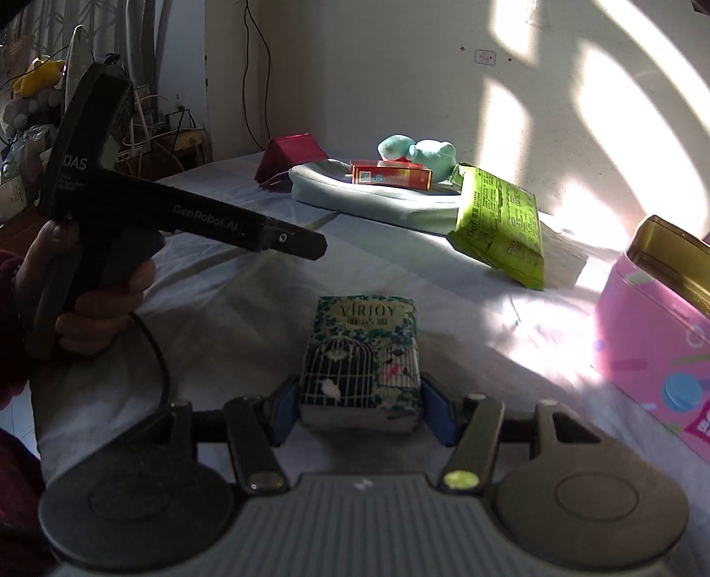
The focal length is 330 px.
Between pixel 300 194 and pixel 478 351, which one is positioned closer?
pixel 478 351

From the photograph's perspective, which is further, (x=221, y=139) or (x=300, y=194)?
(x=221, y=139)

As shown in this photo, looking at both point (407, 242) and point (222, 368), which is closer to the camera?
point (222, 368)

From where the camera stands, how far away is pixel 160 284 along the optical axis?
0.237 meters

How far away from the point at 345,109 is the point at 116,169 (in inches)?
21.23

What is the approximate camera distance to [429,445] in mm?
141

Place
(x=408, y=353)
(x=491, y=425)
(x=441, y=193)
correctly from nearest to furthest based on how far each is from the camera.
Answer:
1. (x=491, y=425)
2. (x=408, y=353)
3. (x=441, y=193)

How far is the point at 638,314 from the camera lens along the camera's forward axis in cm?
13.8

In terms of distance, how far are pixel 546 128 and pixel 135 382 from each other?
0.538 m

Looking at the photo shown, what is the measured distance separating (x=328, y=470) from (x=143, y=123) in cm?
83.7

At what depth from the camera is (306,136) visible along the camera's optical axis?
0.425 meters

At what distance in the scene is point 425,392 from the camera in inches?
4.79

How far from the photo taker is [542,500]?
46 millimetres

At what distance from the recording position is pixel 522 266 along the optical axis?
0.242m

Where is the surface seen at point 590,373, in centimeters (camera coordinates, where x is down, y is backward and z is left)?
(4.3, -17.1, -14.4)

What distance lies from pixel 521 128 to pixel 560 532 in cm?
50.4

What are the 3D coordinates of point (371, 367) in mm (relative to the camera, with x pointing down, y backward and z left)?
(24, -127, -3)

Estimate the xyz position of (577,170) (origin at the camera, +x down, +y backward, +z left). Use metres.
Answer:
(-0.192, -0.368, -0.302)

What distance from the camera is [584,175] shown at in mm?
365

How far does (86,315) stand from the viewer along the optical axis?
5.93 inches

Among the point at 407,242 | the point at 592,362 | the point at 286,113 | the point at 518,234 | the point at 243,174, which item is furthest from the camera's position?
the point at 286,113

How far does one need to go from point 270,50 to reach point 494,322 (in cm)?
79.6

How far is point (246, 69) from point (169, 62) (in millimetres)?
282
